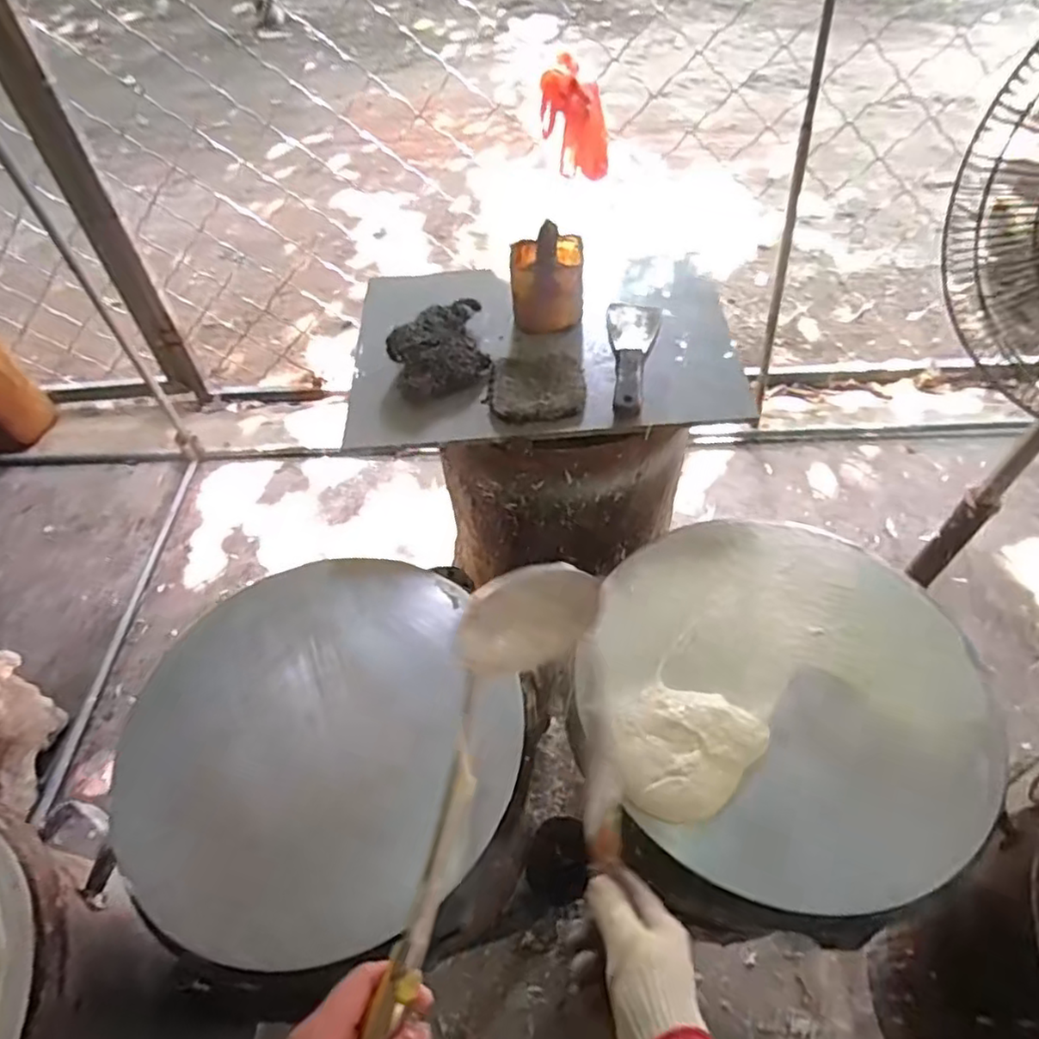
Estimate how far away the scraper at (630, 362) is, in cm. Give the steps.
Endpoints: (634, 304), (627, 418)
Physical size ≈ 14.2 cm
Size in the image = √((634 - 627)² + (418 - 304)²) = 114 px
Focal length ≈ 650 px
Distance from the camera = focal length × physical size / size in the image = 650 × 14.2 / 114 = 81.0 cm
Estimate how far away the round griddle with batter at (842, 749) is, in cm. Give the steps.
Endpoints: (610, 706), (999, 706)
Physical size ≈ 38.8 cm
Size in the image = 999 - 610 = 389 px
Distance from the camera = focal length × physical size / size in the image = 650 × 38.8 / 389 = 64.8 cm
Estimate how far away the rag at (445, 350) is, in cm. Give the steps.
Endpoints: (385, 342), (480, 310)
Physical size ≈ 12.5 cm
Size in the image = √((480 - 385)² + (342 - 310)²) = 100 px
Distance from the camera = focal length × physical size / size in the image = 650 × 12.5 / 100 = 81.2 cm
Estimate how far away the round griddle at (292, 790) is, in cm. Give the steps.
Endpoints: (114, 758), (523, 758)
Physical size ≈ 40.4 cm
Size in the image = 523 - 114 = 409 px
Distance from the camera = focal length × physical size / size in the image = 650 × 40.4 / 409 = 64.2 cm
